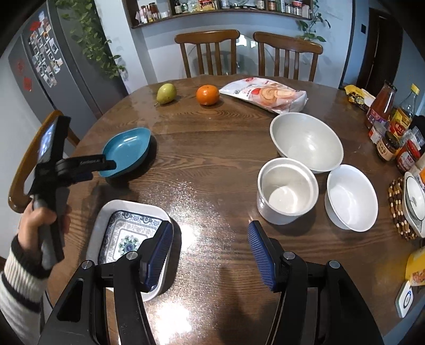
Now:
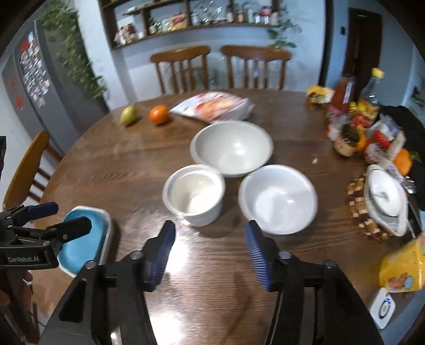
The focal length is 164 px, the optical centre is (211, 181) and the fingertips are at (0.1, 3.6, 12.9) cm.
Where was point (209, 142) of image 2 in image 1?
[279, 131]
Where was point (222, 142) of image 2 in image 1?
[291, 133]
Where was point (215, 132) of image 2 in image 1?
[285, 123]
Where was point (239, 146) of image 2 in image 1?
[309, 140]
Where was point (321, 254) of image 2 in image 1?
[372, 249]
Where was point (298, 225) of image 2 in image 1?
[365, 223]
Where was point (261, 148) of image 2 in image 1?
[333, 145]
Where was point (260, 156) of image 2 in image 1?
[331, 153]
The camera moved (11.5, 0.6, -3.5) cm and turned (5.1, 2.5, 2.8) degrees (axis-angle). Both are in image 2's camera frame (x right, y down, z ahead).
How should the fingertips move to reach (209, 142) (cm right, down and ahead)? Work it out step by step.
Match in image 1: (279, 131)
Lens distortion: too large to triangulate
Estimated depth ≈ 32.1 cm
Right of the camera ≈ -0.3 cm
Down from the camera ≈ -7.9 cm
Offset = (right, down, depth) - fingertips = (-0.3, -7.9, 32.1) - (0.1, 3.6, 12.9) = (-0.4, -11.5, 19.2) cm
Would the fingertips close on that exact spot? no
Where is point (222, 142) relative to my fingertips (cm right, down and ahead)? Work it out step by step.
Match in image 1: (291, 133)
Lens distortion: too large to triangulate
Estimated depth ≈ 33.1 cm
Right of the camera ≈ 2.3 cm
Down from the camera ≈ -8.1 cm
Offset = (right, down, depth) - fingertips = (2.3, -8.1, 33.1) - (0.1, 3.6, 12.9) = (2.2, -11.7, 20.2) cm
Would the fingertips close on that exact spot? no
